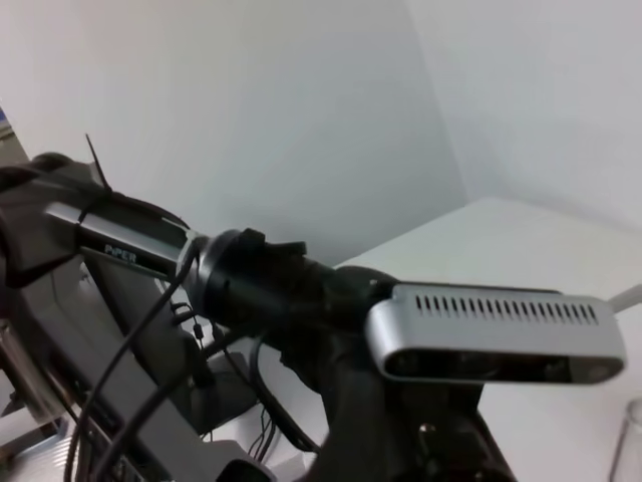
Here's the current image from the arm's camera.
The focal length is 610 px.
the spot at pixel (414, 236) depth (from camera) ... 133 cm
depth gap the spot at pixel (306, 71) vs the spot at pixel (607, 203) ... 44 cm
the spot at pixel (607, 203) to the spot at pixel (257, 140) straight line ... 80 cm
